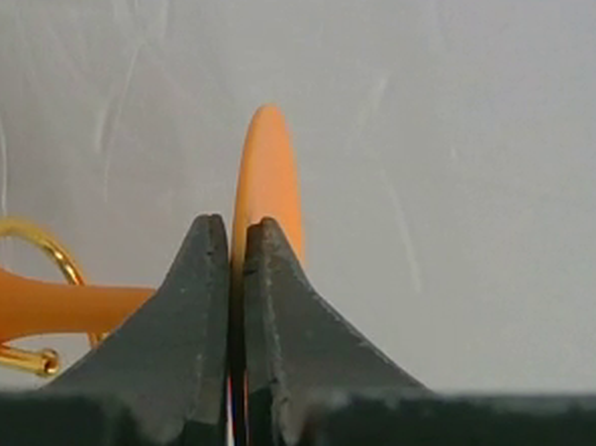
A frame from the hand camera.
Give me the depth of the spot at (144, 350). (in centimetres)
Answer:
9.0 cm.
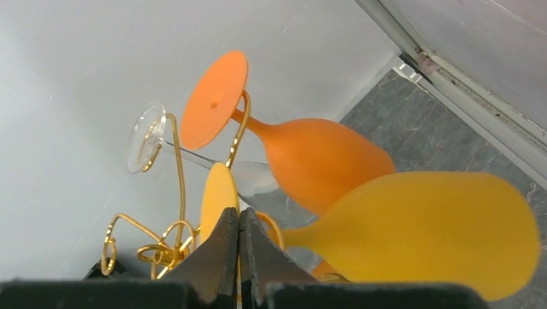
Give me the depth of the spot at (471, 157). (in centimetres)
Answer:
46.2 cm.
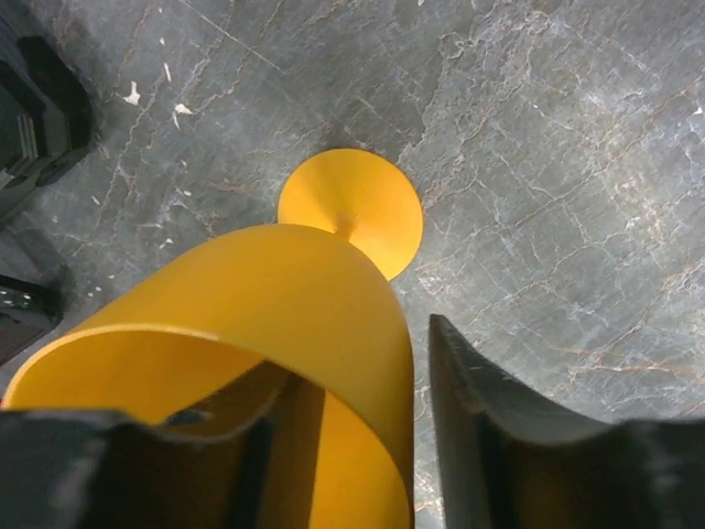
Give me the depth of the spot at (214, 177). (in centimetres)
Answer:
24.9 cm.
